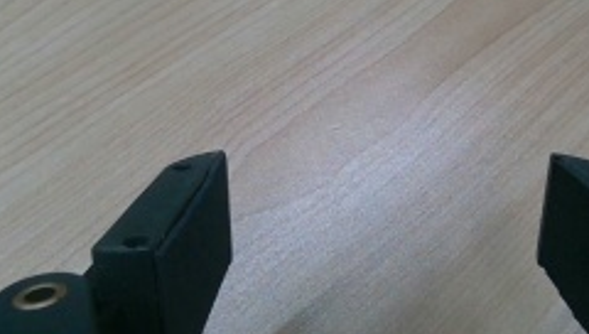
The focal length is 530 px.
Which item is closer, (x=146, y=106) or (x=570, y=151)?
(x=570, y=151)

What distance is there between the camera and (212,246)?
91 millimetres

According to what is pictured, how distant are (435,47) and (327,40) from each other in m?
0.03

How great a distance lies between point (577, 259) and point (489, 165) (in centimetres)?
5.8

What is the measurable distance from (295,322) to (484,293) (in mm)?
44

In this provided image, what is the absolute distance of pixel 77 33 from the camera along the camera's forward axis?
0.18 m

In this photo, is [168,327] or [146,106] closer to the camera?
[168,327]

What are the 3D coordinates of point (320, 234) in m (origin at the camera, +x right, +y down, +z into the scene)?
(0.007, 0.017, 0.133)

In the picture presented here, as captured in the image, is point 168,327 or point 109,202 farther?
point 109,202

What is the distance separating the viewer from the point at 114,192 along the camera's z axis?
0.480ft

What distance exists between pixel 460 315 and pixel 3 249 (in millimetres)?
114

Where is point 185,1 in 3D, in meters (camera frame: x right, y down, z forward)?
(-0.037, -0.057, 0.186)

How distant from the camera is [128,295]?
2.81 inches

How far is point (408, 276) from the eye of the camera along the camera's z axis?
0.409 feet

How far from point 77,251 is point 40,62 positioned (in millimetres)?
72

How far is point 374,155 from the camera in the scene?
0.14 m

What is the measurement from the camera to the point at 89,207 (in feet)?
0.47

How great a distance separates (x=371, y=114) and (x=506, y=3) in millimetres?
66

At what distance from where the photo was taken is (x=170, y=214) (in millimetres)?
79

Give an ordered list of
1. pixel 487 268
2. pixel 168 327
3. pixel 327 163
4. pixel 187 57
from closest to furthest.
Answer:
1. pixel 168 327
2. pixel 487 268
3. pixel 327 163
4. pixel 187 57

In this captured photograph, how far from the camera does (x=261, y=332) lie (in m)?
0.12

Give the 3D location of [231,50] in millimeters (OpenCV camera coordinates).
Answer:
(-20, -37, 171)

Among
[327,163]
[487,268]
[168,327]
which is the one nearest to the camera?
[168,327]
